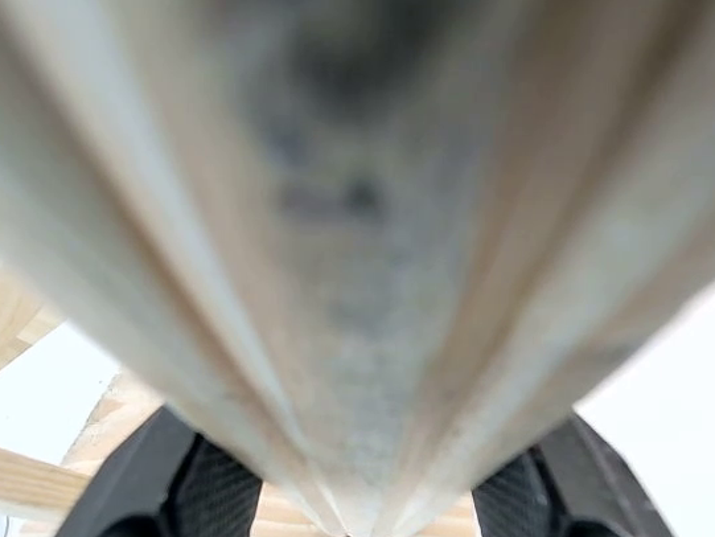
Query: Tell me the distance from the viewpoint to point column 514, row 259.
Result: 0.042 m
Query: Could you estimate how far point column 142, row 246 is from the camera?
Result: 0.043 m
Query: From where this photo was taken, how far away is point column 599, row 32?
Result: 0.035 m
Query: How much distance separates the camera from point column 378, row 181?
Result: 0.037 m
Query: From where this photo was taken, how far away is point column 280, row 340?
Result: 0.048 m
